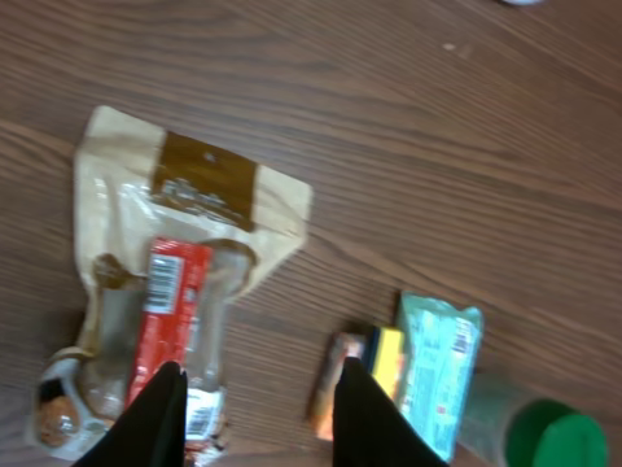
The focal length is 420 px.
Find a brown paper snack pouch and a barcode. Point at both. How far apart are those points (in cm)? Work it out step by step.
Brown paper snack pouch: at (166, 187), depth ≈ 25.0 cm
Barcode: at (166, 265), depth ≈ 23.7 cm
Gap in the image plane ≈ 4.5 cm
Depth gap = 25.0 − 23.7 = 1.3 cm
Total distance = √(gap in the image plane² + depth gap²) = √(4.5² + 1.3²) = 4.7 cm
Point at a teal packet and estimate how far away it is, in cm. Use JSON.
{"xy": [439, 328], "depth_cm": 32.8}
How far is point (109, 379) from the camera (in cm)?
25.3
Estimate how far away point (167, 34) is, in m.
0.278
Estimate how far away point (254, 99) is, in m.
0.297
